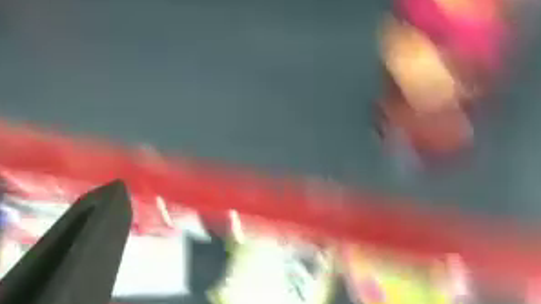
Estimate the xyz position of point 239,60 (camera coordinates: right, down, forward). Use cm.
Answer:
(-2.1, -6.3, 43.0)

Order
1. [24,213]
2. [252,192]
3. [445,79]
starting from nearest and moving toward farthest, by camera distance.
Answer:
[445,79], [252,192], [24,213]

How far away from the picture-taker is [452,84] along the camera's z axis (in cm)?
29.1

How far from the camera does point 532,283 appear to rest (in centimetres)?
35.5

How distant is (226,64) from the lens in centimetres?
42.8

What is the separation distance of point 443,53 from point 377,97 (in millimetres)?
122

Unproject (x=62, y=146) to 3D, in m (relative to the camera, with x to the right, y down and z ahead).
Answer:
(-0.135, -0.002, 0.402)

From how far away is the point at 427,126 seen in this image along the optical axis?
0.327 m

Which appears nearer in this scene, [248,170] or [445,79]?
[445,79]

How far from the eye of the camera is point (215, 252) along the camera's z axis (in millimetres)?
805

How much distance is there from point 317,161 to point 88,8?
0.724 ft

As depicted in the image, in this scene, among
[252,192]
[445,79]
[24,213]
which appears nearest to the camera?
[445,79]

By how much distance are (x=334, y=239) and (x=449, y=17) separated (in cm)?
16.3

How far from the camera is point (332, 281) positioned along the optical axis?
77.0 cm

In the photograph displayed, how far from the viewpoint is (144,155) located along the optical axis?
39.1 centimetres

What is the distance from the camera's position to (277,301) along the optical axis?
0.746m

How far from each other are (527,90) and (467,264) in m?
0.123

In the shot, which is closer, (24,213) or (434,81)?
(434,81)

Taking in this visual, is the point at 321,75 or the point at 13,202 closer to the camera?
the point at 321,75

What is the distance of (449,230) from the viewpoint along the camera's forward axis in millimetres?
349

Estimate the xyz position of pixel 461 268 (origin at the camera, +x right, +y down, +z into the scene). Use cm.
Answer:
(12.1, 7.4, 36.4)

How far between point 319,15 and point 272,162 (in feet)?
0.437

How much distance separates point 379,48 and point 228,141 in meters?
0.128
